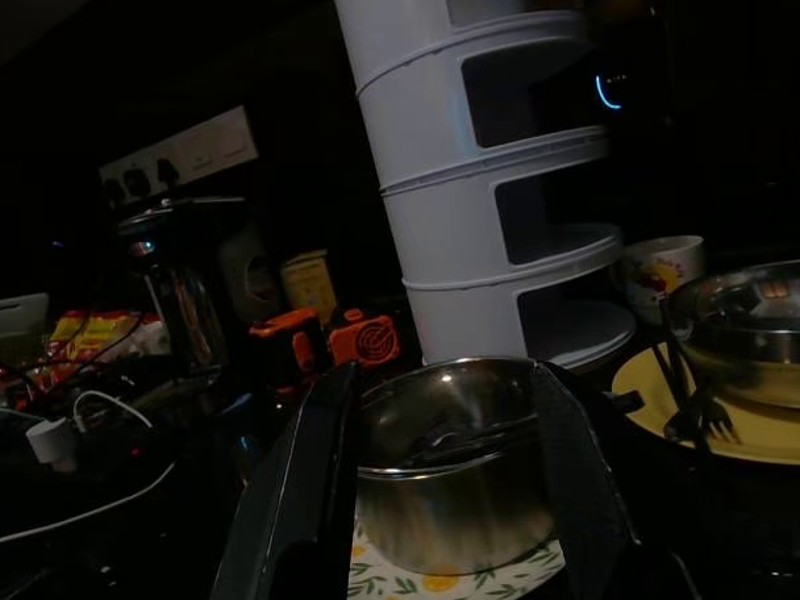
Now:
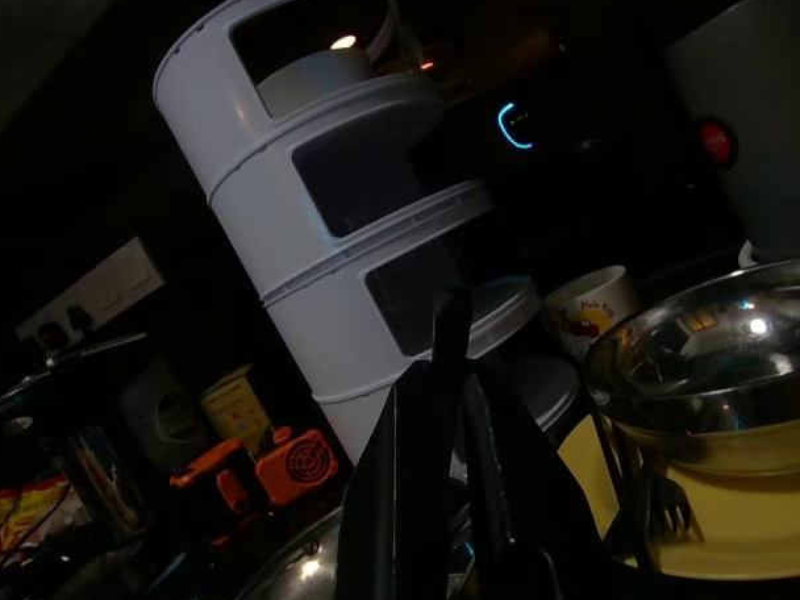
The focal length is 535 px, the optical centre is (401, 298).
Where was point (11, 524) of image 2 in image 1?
[77, 342]
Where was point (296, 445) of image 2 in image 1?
[368, 325]
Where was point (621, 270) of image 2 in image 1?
[699, 239]
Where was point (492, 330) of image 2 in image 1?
[580, 262]
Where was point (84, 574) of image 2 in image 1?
[159, 391]
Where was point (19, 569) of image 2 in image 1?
[96, 376]
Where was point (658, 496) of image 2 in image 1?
[707, 411]
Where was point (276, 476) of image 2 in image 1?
[346, 348]
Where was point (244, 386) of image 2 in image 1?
[321, 266]
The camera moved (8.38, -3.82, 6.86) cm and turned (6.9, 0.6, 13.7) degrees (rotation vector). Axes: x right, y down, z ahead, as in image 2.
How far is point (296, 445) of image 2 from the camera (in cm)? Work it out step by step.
Match in image 1: (368, 325)
Lens distortion: small
Without the rotation = (368, 325) rotated by (-6.9, -0.6, -13.7) degrees = (377, 398)
Parallax in x = 377 − 296 = 81 px
Pixels from centre = 377 − 401 = -24 px
Depth = (focal length × move right − pixels from centre × move ahead) / parallax = (535 × 8.38 − (-24) × 6.86) / 81 = (4483.3 − (-164.64)) / 81 = 4647.94 / 81 = 57.4 cm
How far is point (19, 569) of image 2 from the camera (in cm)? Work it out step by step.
Match in image 1: (96, 376)
Lens distortion: small
Without the rotation = (96, 376) rotated by (-6.9, -0.6, -13.7) degrees = (114, 518)
Parallax in x = 114 − 19 = 95 px
Pixels from centre = 114 − 401 = -287 px
Depth = (focal length × move right − pixels from centre × move ahead) / parallax = (535 × 8.38 − (-287) × 6.86) / 95 = (4483.3 − (-1968.82)) / 95 = 6452.12 / 95 = 67.9 cm
